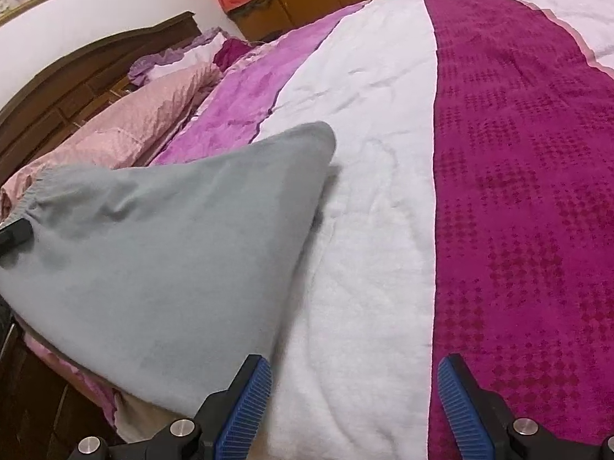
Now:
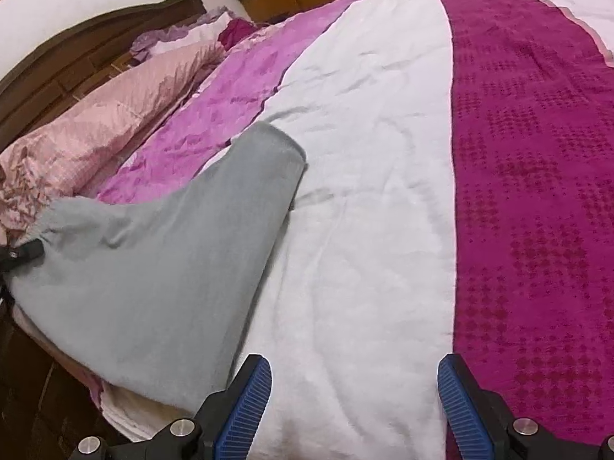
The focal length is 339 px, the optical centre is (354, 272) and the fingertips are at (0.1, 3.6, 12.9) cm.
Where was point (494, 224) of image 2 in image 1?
[473, 237]
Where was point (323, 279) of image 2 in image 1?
[314, 299]
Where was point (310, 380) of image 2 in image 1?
[303, 392]
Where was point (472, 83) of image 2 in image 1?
[455, 96]
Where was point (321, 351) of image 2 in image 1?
[312, 366]
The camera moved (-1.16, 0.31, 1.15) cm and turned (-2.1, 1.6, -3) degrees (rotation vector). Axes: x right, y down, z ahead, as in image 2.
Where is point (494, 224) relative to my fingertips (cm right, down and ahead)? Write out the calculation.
Same point in image 1: (473, 237)
Lens distortion: too large to triangulate
Depth ≈ 15.6 cm
Right of the camera ≈ 6.9 cm
Down from the camera ≈ -2.4 cm
From the fingertips = (right, down, depth) - fingertips = (6.9, -2.4, 15.6) - (0.1, 3.6, 12.9) = (6.8, -6.0, 2.7) cm
If I closed now, would that point be between the fingertips? no
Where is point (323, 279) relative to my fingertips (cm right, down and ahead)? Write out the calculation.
Same point in image 1: (314, 299)
Lens distortion: small
Without the rotation = (314, 299) rotated by (2.1, -1.6, 3) degrees = (303, 284)
Parallax in x = 303 - 323 = -20 px
Pixels from centre = 303 - 354 = -51 px
Depth = (focal length * move right - pixels from centre * move ahead) / parallax = (339 * (-1.16) - (-51) * 1.15) / (-20) = (-393.24 - (-58.65)) / (-20) = -334.59 / (-20) = 16.7 cm
Right of the camera = (x - centre x) * depth / focal length = (323 - 354) * 16.7 / 339 = -1.5 cm
Down from the camera = (y - centre y) * depth / focal length = (279 - 272) * 16.7 / 339 = 0.3 cm
From the fingertips = (right, down, depth) - fingertips = (-1.5, 0.3, 16.7) - (0.1, 3.6, 12.9) = (-1.6, -3.3, 3.8) cm
If I closed now, would that point be between the fingertips? no
